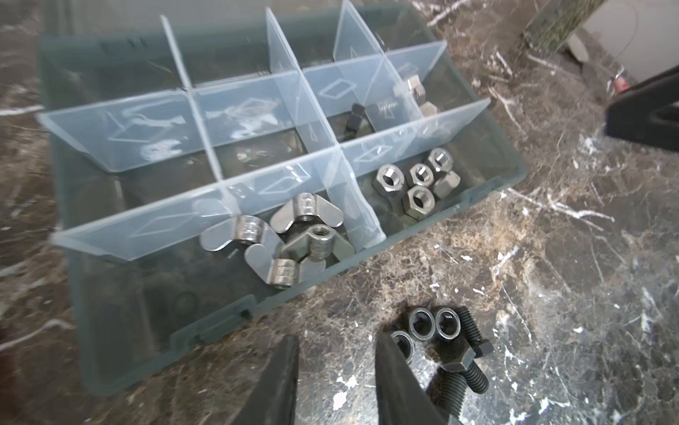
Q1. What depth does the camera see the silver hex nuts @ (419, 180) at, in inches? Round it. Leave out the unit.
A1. 9

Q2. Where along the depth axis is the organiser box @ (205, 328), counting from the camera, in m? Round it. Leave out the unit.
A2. 0.12

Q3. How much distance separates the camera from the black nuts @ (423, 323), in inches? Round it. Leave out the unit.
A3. 7

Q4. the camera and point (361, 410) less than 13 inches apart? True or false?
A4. True.

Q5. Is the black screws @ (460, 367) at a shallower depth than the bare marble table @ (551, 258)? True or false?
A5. True.

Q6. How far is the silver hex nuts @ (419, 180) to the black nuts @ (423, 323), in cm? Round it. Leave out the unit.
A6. 12

